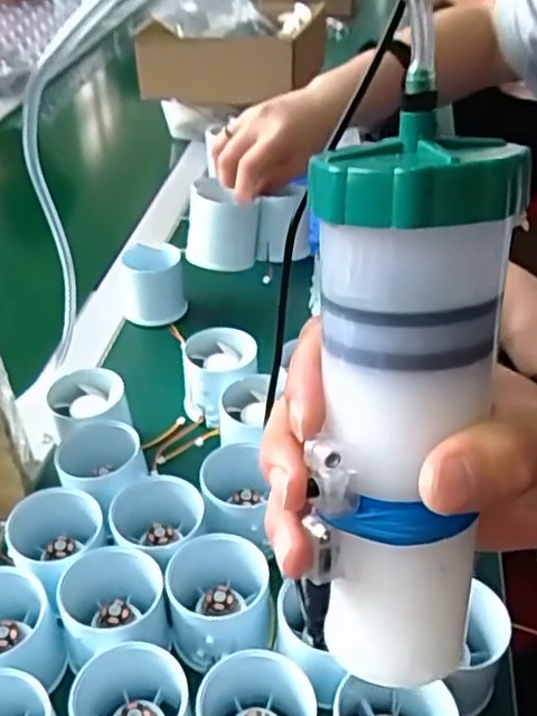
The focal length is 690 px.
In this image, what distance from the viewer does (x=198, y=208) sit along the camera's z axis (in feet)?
1.797

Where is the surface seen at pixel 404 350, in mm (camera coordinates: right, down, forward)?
(38, -2, 199)

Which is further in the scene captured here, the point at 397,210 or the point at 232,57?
the point at 232,57

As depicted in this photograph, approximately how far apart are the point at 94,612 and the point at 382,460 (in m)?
0.223

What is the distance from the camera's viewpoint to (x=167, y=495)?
393 millimetres

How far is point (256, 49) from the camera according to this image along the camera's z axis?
32.32 inches

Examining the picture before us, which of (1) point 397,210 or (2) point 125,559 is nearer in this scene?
(1) point 397,210

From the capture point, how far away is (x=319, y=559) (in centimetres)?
22.9

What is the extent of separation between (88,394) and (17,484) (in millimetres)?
90

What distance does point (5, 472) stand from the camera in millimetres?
394

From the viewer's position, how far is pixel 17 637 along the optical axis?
333 millimetres

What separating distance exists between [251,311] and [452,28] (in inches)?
12.88

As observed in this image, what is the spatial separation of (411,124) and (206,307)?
0.444 m

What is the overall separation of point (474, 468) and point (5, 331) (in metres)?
1.307

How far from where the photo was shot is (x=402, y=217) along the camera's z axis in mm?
180

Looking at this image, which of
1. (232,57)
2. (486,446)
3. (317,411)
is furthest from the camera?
(232,57)

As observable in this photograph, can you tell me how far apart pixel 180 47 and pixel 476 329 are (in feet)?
2.429

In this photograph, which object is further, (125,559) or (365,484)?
(125,559)

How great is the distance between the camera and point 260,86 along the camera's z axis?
0.855 meters

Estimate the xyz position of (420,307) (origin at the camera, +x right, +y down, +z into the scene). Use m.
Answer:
(0.041, -0.013, 0.193)

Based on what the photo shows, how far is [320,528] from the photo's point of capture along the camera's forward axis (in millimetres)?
226

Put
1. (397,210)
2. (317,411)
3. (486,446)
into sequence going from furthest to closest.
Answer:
(317,411), (486,446), (397,210)

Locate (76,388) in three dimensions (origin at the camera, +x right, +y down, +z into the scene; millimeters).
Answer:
(-132, 22, 469)
